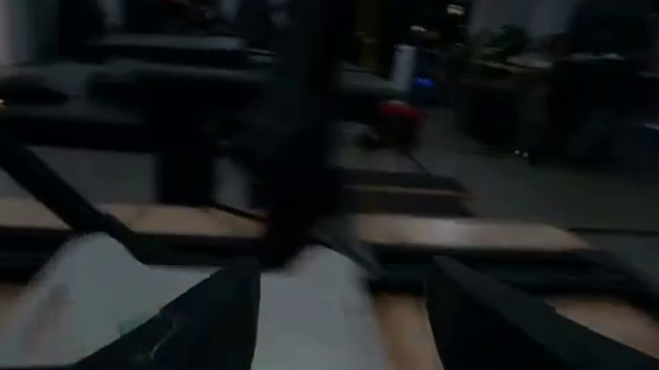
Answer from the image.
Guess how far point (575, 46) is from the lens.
Approx. 4192mm.

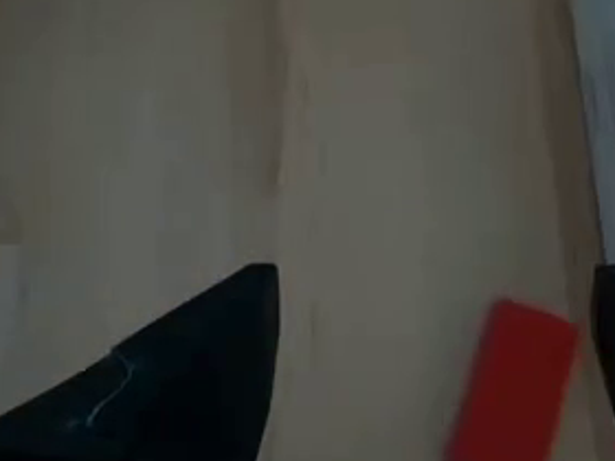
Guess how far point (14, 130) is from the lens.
Approx. 281mm.

